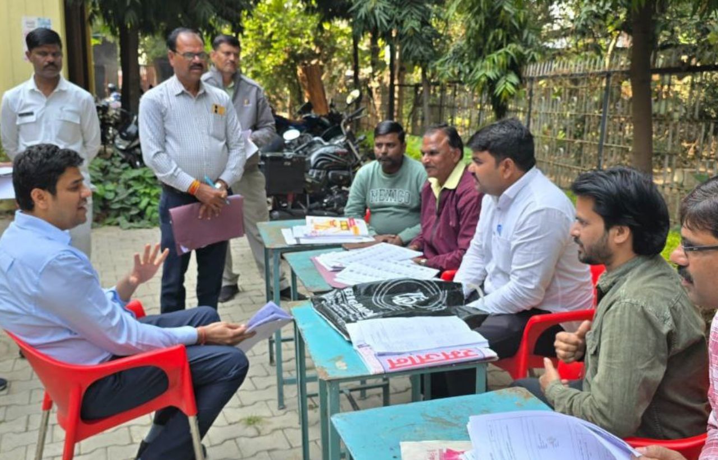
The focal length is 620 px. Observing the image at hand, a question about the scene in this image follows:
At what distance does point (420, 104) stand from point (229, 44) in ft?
25.7

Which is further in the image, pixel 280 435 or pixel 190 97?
pixel 190 97

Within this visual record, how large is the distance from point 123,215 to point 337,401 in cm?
646

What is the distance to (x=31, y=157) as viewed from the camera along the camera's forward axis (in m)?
2.15

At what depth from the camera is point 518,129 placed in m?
2.65

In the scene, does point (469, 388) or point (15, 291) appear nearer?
point (15, 291)

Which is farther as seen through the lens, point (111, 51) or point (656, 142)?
point (111, 51)

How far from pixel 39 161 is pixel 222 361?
3.13 ft

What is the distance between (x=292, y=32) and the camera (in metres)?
15.6

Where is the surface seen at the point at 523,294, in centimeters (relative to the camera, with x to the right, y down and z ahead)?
(67, 26, 254)

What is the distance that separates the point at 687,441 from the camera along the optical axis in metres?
1.60

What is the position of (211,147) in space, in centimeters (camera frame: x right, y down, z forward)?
(-89, -50, 375)

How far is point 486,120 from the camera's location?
9180 millimetres

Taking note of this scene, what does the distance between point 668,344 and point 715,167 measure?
3886 mm

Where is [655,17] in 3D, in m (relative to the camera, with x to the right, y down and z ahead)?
(2.54, -1.82, 5.33)

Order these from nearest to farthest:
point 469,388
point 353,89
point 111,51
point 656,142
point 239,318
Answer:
point 469,388 < point 239,318 < point 656,142 < point 353,89 < point 111,51

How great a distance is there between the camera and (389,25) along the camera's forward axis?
33.6ft

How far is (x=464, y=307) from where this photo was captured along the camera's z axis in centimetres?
227

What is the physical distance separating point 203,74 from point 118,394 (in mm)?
2284

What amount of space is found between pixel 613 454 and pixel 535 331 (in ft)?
4.00

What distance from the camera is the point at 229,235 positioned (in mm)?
3814

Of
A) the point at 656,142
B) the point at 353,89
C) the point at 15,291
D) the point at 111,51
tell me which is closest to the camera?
the point at 15,291

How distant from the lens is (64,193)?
2188 millimetres
